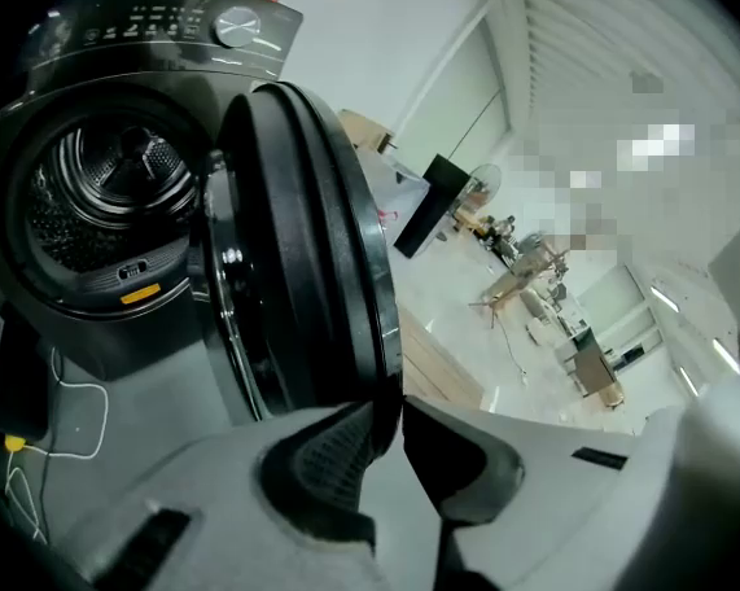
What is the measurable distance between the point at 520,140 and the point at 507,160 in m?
0.586

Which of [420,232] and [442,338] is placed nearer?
[442,338]

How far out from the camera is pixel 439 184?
164.9cm

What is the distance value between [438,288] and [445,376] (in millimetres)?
1070

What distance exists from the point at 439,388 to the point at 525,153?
17.715ft

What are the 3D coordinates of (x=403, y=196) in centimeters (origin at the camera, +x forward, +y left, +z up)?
(133.6, -23.8, 73.1)

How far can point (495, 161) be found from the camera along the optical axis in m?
3.593

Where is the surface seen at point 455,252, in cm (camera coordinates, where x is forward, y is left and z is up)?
(307.4, -143.3, 74.5)

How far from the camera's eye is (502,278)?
88.70 inches

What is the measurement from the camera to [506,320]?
7.685ft

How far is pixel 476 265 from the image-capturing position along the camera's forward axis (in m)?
3.185

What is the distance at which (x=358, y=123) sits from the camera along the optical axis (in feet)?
3.717

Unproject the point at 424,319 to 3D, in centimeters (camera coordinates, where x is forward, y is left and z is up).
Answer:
(159.2, -45.7, -20.2)

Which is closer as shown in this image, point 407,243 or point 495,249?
point 407,243

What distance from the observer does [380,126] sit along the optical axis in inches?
49.45

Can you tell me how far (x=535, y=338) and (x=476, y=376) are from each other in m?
1.909

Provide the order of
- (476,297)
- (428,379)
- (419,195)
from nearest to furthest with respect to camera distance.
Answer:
(428,379), (419,195), (476,297)

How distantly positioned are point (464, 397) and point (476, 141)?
4.055 meters

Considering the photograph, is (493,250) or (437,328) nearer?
(437,328)

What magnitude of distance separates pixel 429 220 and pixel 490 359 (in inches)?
59.71

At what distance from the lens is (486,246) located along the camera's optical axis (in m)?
4.435

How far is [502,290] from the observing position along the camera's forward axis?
220.9cm

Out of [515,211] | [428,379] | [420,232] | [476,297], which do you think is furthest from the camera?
[515,211]
